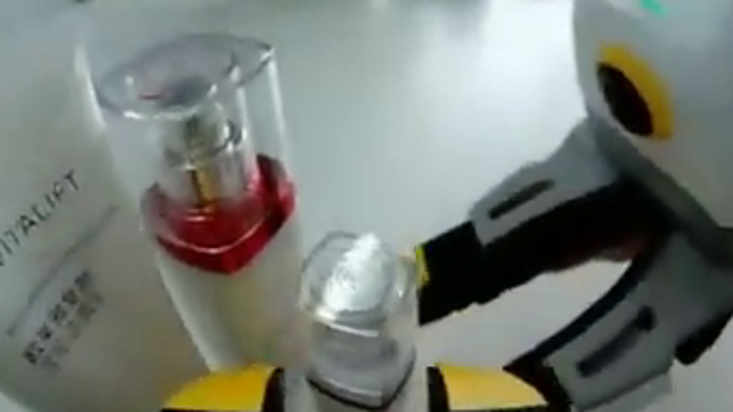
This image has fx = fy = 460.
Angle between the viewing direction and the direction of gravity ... 48 degrees
